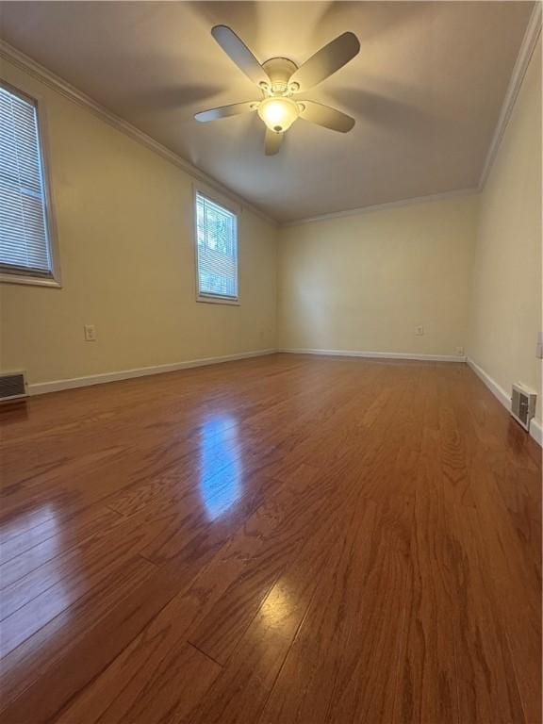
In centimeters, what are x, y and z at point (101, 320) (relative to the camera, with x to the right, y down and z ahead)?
(-139, -34, 243)

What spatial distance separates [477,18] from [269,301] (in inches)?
139

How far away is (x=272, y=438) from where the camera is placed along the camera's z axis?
130 centimetres

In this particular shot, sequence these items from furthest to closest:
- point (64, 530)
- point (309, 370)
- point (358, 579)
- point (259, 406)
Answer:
point (309, 370)
point (259, 406)
point (64, 530)
point (358, 579)

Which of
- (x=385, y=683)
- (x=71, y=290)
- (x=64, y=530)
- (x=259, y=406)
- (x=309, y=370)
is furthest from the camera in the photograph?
(x=309, y=370)

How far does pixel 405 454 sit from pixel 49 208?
8.73ft

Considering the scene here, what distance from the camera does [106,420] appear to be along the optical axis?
1534 millimetres

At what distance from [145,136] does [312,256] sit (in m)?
2.76

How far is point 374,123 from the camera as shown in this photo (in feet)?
7.89

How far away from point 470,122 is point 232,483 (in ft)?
10.6

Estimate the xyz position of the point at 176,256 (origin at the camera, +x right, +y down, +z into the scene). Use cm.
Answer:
(-98, -108, 305)

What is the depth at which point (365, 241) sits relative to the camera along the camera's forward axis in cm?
431

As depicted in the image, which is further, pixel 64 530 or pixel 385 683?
pixel 64 530

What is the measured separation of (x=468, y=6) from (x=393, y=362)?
3038 mm

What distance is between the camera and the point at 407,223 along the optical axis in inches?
159

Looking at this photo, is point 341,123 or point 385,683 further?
point 341,123

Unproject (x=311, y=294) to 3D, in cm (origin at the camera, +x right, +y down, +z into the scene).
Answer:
(65, -109, 479)

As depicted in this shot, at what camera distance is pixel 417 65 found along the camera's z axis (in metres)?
1.87

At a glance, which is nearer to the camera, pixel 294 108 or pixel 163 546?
pixel 163 546

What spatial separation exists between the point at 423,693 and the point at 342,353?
4380 millimetres

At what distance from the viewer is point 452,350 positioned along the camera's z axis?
395 centimetres

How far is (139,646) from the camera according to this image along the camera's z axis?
1.50 ft

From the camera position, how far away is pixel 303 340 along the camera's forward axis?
4930 millimetres
